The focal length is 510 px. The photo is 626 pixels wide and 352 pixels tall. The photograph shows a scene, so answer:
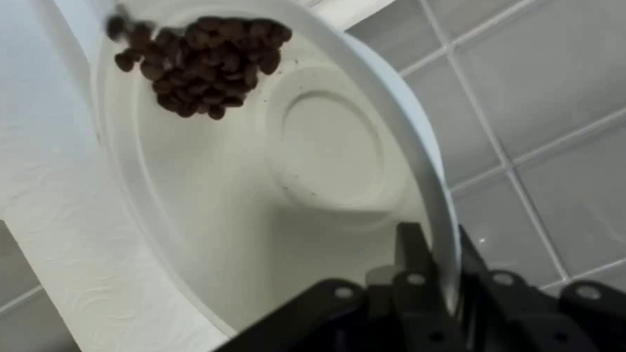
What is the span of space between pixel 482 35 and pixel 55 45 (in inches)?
11.30

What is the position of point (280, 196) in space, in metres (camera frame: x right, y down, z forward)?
(-0.015, 0.010, 0.240)

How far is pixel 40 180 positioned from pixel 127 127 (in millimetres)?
144

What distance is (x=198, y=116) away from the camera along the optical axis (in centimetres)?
22.4

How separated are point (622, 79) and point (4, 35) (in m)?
0.400

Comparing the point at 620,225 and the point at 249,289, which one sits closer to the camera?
the point at 249,289

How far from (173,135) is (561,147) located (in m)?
0.281

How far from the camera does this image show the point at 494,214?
0.396 m

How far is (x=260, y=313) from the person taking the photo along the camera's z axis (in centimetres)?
22.7

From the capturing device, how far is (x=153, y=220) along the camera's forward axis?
0.739ft

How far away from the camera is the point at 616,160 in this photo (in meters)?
0.356

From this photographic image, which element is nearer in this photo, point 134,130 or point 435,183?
point 435,183

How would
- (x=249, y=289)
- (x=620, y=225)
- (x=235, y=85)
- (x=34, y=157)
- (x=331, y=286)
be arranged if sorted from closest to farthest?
(x=331, y=286) → (x=235, y=85) → (x=249, y=289) → (x=34, y=157) → (x=620, y=225)

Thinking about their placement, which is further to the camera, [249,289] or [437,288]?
[249,289]

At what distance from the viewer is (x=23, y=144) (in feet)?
1.049

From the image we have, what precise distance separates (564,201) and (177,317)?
28.5cm

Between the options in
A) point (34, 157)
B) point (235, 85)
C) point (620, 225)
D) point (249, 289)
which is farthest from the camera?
point (620, 225)

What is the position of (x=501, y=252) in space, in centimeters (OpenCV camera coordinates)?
(15.0, 6.1, 39.9)

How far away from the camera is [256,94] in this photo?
22.0 cm

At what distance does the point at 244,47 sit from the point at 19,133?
0.199 metres

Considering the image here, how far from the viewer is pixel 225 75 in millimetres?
201

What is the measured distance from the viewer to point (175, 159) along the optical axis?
22.8 cm

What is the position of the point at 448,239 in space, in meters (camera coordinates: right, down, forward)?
(0.037, 0.017, 0.139)
